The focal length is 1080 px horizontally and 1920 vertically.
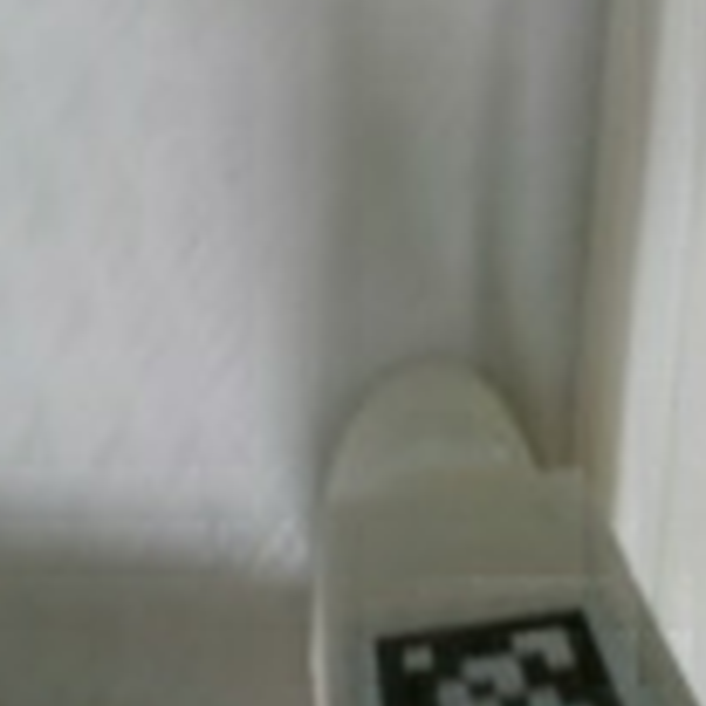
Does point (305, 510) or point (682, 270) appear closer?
point (682, 270)

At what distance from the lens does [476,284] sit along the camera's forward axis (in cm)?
15.4

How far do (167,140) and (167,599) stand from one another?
0.036 meters

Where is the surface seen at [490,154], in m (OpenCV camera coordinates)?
(0.019, -0.016, 0.152)

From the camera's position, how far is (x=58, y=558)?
157 mm

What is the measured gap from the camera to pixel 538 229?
6.02 inches

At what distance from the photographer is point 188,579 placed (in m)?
0.157

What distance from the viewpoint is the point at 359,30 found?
0.149m

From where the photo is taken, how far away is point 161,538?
157mm

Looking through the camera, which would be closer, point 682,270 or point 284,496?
point 682,270

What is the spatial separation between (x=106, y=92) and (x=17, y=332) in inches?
0.87

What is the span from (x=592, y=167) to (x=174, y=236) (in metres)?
0.058

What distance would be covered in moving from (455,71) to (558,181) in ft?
0.056

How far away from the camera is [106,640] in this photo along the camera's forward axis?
0.158m

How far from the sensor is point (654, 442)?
0.428 ft

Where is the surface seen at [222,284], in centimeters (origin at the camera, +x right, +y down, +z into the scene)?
(-1.8, -0.5, 15.3)

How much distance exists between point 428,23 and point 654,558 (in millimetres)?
51

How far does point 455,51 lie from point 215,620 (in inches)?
2.24

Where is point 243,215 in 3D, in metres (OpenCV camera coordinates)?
(-0.015, -0.010, 0.152)

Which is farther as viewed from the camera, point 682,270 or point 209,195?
point 209,195

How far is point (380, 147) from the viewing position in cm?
15.1
